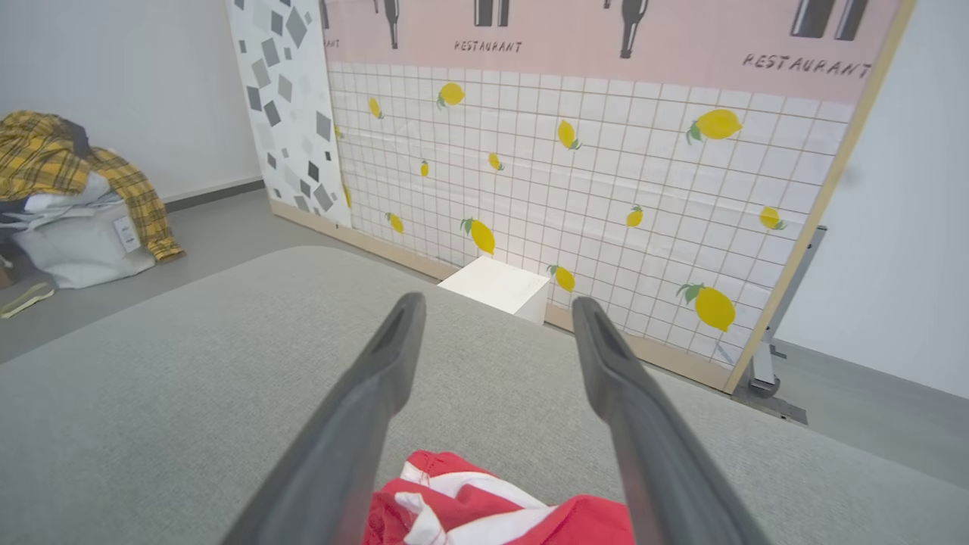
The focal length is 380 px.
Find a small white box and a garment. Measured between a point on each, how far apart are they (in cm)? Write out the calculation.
Small white box: pixel (496, 291), depth ≈ 92.5 cm
Garment: pixel (484, 507), depth ≈ 21.8 cm
Offset across the image ≈ 9.4 cm
Depth offset = 92.5 − 21.8 = 70.7 cm
Distance = √(offset across the image² + depth offset²) = √(9.4² + 70.7²) = 71.3 cm
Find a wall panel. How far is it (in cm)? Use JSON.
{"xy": [606, 174], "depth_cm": 79.9}
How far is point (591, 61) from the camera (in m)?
0.730
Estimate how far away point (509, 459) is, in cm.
29.0
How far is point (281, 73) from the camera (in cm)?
124.2
